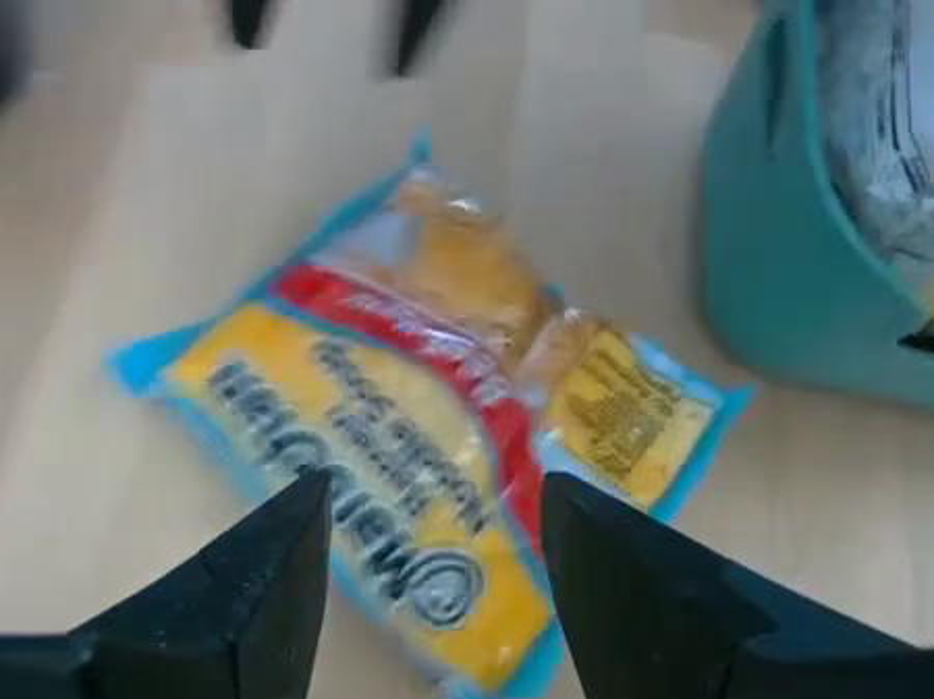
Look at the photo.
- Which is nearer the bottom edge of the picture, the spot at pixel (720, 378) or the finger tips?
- The finger tips are nearer the bottom of the picture than the spot at pixel (720, 378).
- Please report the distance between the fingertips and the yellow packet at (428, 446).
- The yellow packet at (428, 446) is located 7.6 centimeters from the end effector's fingertips.
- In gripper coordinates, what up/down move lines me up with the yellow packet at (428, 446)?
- In the gripper frame, the vertical correction needed to align with the yellow packet at (428, 446) is 2.5 centimeters down.
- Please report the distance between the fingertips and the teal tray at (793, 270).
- The teal tray at (793, 270) is located 13.3 centimeters from the end effector's fingertips.
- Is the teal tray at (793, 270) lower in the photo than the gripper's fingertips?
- No.
